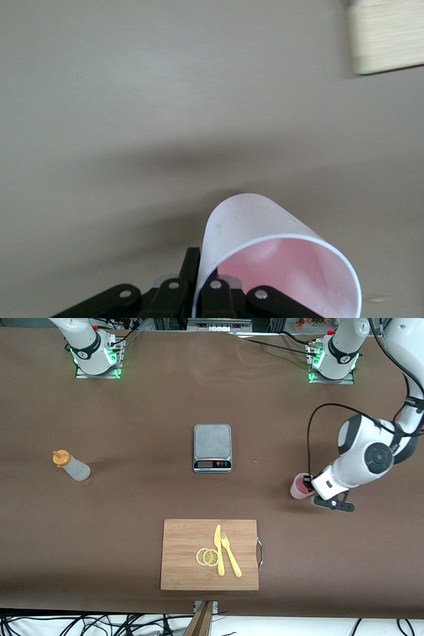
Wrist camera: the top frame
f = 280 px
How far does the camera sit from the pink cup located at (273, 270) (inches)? Around 7.7 inches
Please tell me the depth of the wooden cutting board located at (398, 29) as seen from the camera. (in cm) Around 23.9 centimetres
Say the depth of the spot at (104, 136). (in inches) Around 9.3 inches
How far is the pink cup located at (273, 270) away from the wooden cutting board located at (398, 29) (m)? Around 0.234 metres
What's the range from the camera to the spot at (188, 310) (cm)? Around 12.2 centimetres
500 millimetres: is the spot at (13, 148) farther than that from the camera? No
